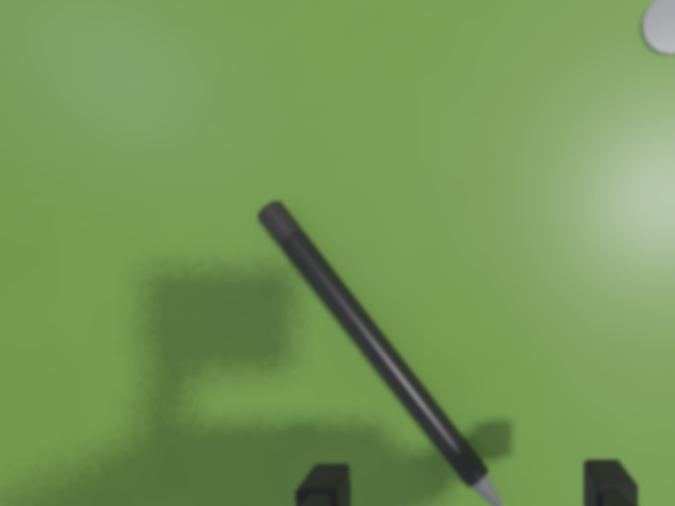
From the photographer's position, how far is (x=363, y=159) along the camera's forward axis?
0.707 feet

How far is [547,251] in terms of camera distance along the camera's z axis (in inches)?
7.79

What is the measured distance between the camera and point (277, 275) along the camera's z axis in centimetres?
22.5

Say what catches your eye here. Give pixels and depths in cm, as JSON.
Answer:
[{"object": "pen", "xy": [380, 350], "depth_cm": 20.4}, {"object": "coin", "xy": [671, 24], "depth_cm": 18.4}]

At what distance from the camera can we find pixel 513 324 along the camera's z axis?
201 millimetres

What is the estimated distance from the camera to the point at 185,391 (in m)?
0.23

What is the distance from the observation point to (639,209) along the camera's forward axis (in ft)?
0.62

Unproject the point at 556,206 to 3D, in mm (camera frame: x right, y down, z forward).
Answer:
(81, -17, 197)

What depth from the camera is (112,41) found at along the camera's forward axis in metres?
0.24

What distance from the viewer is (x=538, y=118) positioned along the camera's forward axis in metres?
0.20
